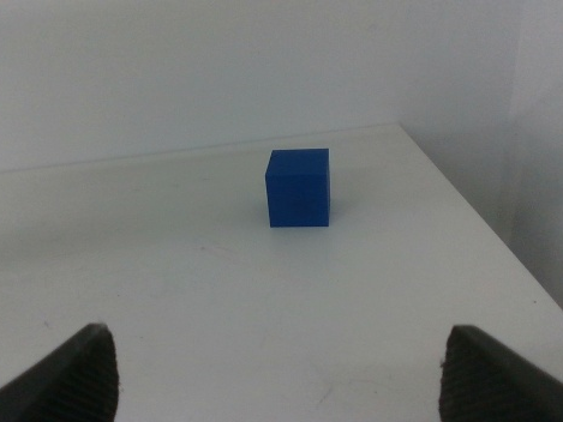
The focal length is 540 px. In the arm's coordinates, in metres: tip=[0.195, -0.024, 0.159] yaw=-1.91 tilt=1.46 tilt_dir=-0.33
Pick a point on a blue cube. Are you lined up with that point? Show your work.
Blue cube: pixel (298, 187)
Spot straight below the gripper: below the picture
Error right in the picture ≈ 0.022 m
Error up in the picture ≈ 0.306 m
Picture right, in the arm's axes = (cos(yaw), sin(yaw)) = (cos(-1.91), sin(-1.91)) = (-0.333, -0.943)
Picture up, in the arm's axes = (-sin(yaw), cos(yaw)) = (0.943, -0.333)
Move = error right * picture right + error up * picture up = 0.022 * (-0.333, -0.943) + 0.306 * (0.943, -0.333) = (0.281, -0.123) m
Goal = tip + move = (0.195, -0.024) + (0.281, -0.123) = (0.476, -0.147) m
Length of the move = sqrt(0.281^2 + (-0.123)^2) = 0.307 m
Lined up (within 0.02 m)? 0.307 >= 0.02, so no
